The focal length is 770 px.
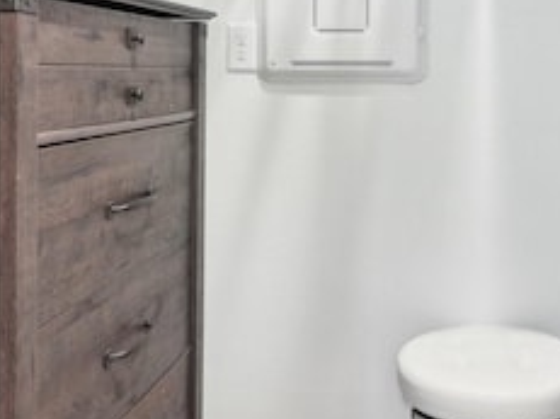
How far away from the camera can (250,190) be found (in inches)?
79.4

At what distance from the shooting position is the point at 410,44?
184 centimetres

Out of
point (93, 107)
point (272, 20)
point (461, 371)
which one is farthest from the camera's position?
point (272, 20)

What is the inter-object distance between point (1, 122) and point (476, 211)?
3.83 ft

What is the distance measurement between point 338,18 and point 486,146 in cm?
49

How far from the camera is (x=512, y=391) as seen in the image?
1.51 metres

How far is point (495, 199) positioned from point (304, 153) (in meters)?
0.50

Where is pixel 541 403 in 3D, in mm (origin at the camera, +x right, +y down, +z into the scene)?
(511, 376, 1504)

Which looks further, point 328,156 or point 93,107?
point 328,156

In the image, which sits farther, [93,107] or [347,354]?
[347,354]

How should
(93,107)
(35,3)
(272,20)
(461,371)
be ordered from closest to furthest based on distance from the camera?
(35,3)
(93,107)
(461,371)
(272,20)

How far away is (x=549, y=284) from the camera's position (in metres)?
1.90

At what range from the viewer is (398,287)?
1.98 meters

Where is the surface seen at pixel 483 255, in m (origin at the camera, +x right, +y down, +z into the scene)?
(0.51, 0.12, 1.93)

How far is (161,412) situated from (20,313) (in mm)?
692

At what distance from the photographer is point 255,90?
197cm

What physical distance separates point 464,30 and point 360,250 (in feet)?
2.02

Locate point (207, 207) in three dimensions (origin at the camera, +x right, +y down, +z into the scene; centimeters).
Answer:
(-17, -1, 204)

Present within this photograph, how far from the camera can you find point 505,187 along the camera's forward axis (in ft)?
6.18

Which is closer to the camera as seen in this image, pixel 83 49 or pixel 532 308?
pixel 83 49

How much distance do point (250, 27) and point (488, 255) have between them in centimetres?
83

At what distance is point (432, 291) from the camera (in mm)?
1965

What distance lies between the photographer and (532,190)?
6.13 ft
